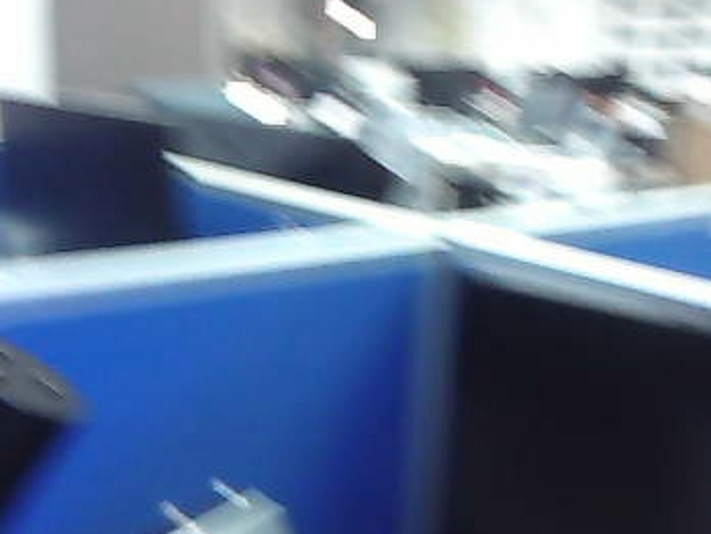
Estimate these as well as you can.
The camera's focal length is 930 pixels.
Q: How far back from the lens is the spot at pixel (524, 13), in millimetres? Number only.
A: 5953
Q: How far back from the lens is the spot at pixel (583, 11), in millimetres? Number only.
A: 6054
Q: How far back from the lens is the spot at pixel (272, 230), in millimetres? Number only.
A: 1059
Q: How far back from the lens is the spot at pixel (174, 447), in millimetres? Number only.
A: 763
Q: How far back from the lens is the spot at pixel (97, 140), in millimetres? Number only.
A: 1097
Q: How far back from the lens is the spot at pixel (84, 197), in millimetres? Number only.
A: 1137
